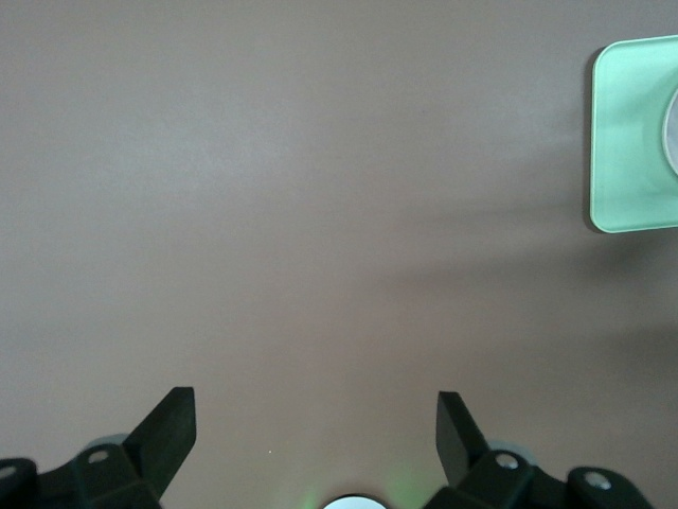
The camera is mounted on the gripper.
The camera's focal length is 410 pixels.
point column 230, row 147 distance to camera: 59 centimetres
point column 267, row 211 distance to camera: 61 centimetres
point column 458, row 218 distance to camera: 61 centimetres
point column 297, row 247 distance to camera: 62 centimetres
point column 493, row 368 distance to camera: 66 centimetres
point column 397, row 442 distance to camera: 68 centimetres
